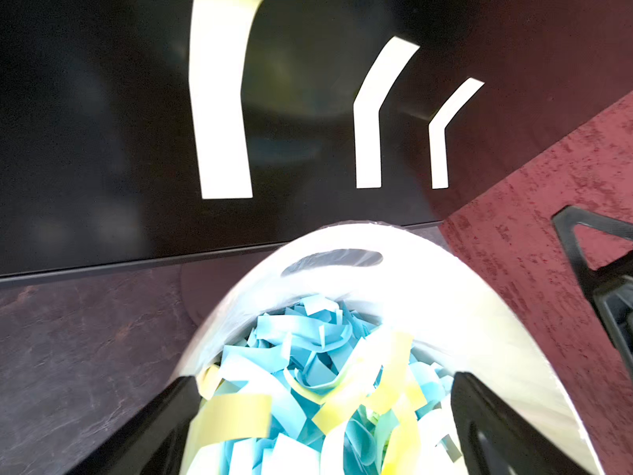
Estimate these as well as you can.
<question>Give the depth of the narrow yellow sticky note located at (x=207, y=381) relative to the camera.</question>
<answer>19.6 centimetres</answer>
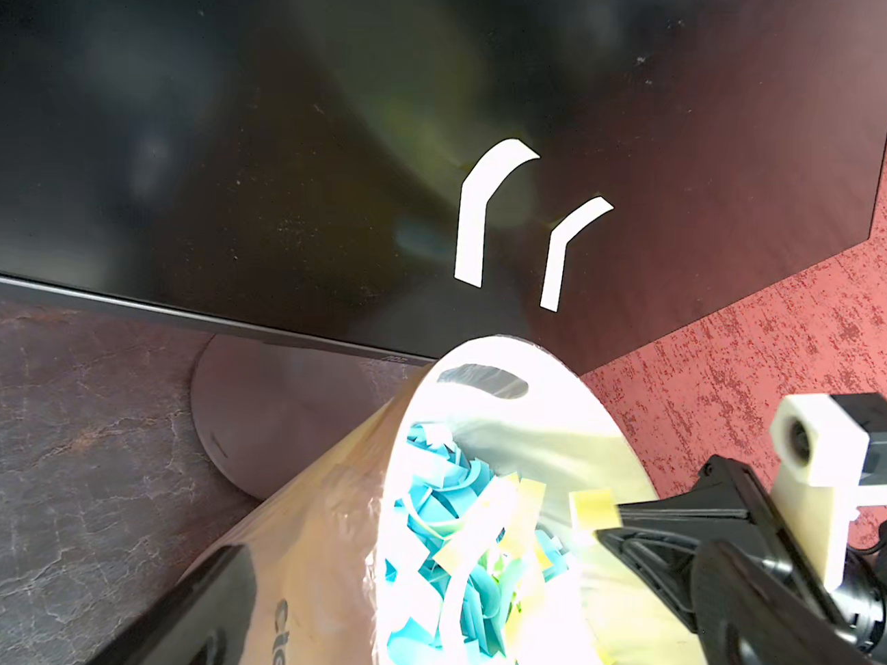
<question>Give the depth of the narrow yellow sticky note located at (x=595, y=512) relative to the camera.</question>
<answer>25.8 centimetres</answer>
